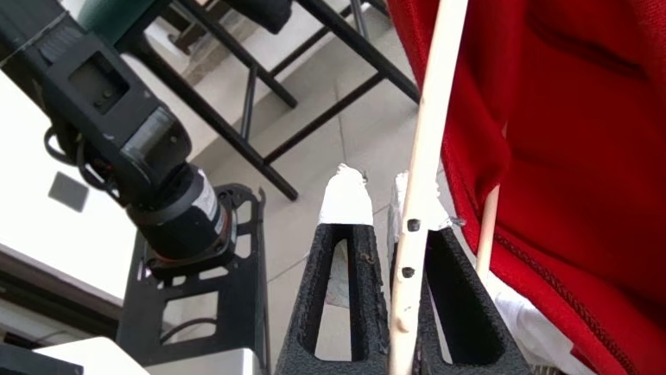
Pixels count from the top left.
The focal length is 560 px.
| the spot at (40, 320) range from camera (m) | 1.41 |
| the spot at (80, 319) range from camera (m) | 1.44 |
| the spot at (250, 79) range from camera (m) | 1.48 |
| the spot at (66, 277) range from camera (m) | 1.35 |
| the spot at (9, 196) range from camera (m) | 1.31 |
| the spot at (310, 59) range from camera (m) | 1.71 |
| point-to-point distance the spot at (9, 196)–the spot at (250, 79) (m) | 0.65 |
